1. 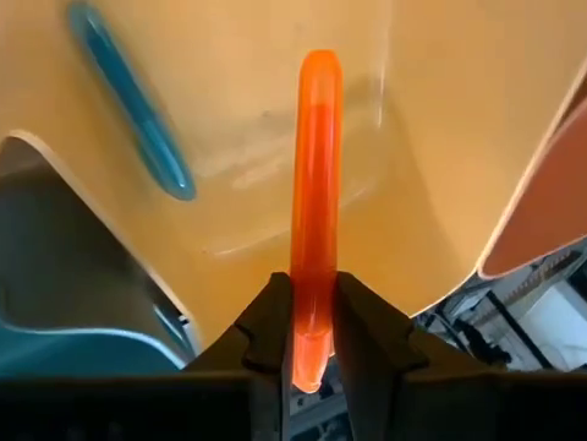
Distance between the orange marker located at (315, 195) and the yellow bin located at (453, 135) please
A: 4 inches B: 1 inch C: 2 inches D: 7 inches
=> A
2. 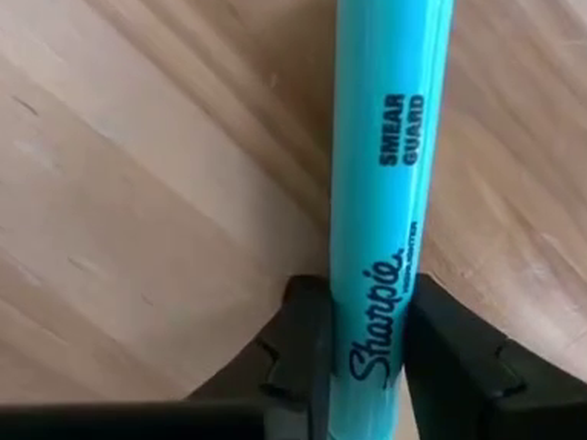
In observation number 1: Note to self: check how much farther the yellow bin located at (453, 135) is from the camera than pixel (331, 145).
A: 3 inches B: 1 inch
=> A
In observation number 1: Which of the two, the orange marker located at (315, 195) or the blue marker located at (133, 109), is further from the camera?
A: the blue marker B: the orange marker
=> A
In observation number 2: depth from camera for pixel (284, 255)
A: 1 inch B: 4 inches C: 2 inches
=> B
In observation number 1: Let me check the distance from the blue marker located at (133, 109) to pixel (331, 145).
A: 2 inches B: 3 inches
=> B
